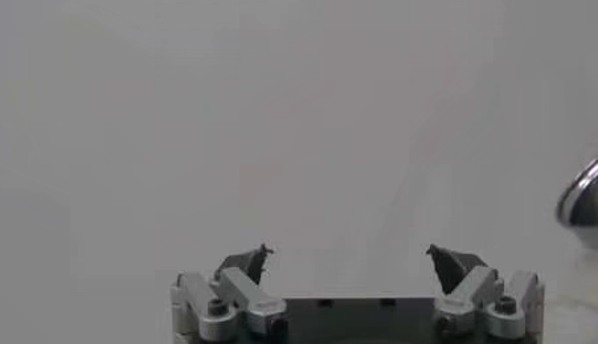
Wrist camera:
* **distance from camera to the surface at <220, 39>:** 59.9 centimetres.
* **lens-to-surface at <5, 293> distance:** 62.4 centimetres.
* **the surface at <135, 48> distance to camera:** 60.4 centimetres.
* **the surface at <237, 216> distance from lens:** 60.8 centimetres.
* **the surface at <404, 23> depth:** 58.7 centimetres.
* **estimated 3D distance, the surface at <404, 23> to the surface at <135, 48>:** 37.2 centimetres.
* **d(the surface at <237, 216>, the surface at <220, 39>):** 24.4 centimetres.
* **est. distance the surface at <5, 293> to the surface at <414, 229>:** 56.7 centimetres.
